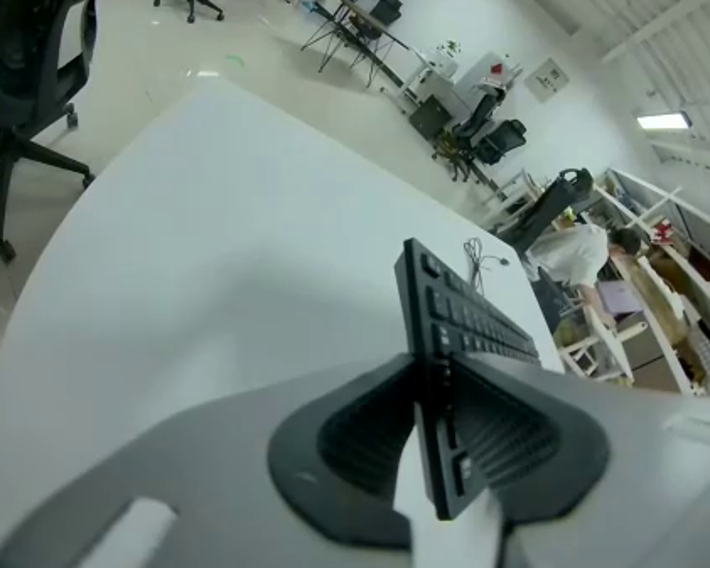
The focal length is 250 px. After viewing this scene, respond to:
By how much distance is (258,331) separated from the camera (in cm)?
22.2

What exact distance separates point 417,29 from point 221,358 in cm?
474.6

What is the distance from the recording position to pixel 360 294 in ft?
0.964

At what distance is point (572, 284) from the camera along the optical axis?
1.014 meters

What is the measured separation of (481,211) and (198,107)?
120.70 inches

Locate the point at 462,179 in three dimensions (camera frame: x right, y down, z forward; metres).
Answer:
(1.357, -1.332, 2.878)

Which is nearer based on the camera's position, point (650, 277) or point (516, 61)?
point (650, 277)

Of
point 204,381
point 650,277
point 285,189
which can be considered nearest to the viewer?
point 204,381

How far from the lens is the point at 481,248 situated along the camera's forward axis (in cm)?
49.7

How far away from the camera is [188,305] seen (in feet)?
0.653

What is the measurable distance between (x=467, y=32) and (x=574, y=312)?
4058 mm

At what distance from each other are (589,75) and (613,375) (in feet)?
12.782

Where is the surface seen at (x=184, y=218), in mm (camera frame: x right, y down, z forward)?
(-158, -53, 220)

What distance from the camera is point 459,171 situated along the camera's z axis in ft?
9.446

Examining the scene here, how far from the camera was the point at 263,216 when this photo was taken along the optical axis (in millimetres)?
266

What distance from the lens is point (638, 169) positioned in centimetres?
206.7

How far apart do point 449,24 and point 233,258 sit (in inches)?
180.62

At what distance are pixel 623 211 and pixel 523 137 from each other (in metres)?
1.680

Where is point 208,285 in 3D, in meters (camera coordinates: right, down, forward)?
(-0.123, 0.005, 0.213)

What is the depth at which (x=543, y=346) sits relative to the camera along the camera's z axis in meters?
0.465

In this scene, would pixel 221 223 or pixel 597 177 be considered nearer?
pixel 221 223

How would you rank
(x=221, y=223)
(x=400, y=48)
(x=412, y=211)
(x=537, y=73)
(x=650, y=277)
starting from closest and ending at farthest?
(x=221, y=223) → (x=412, y=211) → (x=650, y=277) → (x=537, y=73) → (x=400, y=48)
